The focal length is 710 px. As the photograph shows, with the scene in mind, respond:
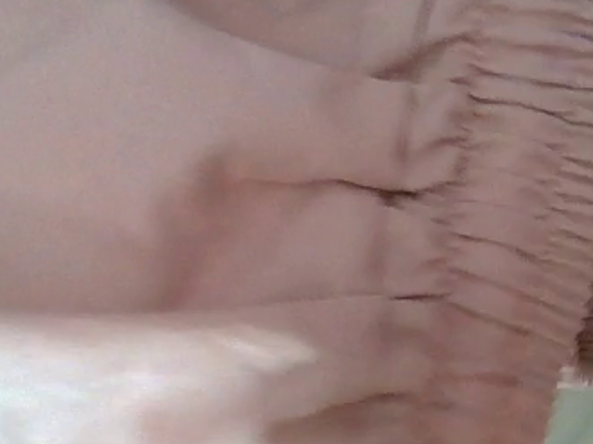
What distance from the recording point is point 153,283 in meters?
0.106

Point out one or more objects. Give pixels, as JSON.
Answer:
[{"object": "gathered waist", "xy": [556, 196]}]

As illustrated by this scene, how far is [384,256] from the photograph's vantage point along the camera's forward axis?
0.343 ft

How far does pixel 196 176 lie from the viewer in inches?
4.21

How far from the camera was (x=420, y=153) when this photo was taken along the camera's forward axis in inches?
4.21

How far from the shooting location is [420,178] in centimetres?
10.7

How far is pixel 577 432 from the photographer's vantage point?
17.8 centimetres
